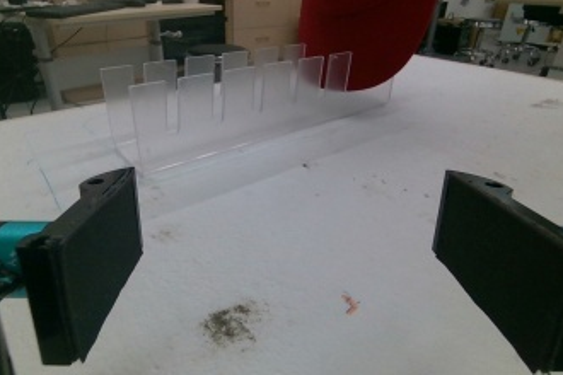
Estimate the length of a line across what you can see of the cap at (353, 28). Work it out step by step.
Actual span ≈ 12.6 cm
Endpoints: (299, 28), (425, 28)
Span in pixels = 425 - 299 = 126 px
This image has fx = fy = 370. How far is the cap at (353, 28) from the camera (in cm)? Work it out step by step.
Depth = focal length × actual span / span in pixels = 370 × 12.6 / 126 = 37.0 cm
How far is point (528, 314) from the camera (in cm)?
6.7
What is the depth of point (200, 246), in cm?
20.9
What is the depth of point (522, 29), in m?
3.49
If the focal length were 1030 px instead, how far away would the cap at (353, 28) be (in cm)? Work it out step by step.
Depth = focal length × actual span / span in pixels = 1030 × 12.6 / 126 = 103.0 cm
